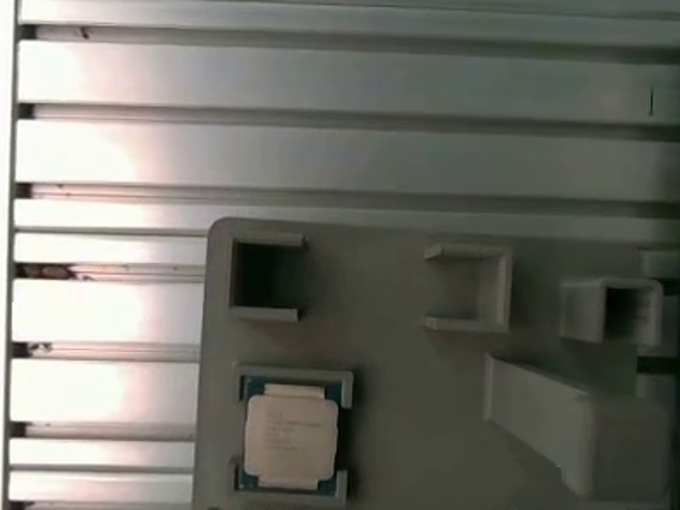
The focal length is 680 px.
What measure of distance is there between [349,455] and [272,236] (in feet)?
0.38

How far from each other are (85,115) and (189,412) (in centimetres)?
15.7

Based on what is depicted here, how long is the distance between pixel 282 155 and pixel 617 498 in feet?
0.72

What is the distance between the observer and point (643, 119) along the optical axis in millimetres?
346

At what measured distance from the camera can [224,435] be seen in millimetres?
327

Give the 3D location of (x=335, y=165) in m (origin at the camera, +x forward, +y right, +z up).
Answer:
(0.341, -0.002, 0.044)

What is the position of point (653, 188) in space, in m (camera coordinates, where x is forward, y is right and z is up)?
(0.345, 0.159, 0.034)

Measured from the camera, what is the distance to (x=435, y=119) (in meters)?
0.34

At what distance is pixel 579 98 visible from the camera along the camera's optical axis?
34.6 centimetres

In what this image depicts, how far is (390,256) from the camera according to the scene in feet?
1.10

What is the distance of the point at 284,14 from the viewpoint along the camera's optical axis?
0.34 meters

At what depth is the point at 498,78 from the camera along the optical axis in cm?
34.5

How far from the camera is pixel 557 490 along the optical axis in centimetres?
33.3

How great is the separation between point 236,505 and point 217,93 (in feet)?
0.66

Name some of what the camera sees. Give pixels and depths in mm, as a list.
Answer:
- cpu (292, 435): 314 mm
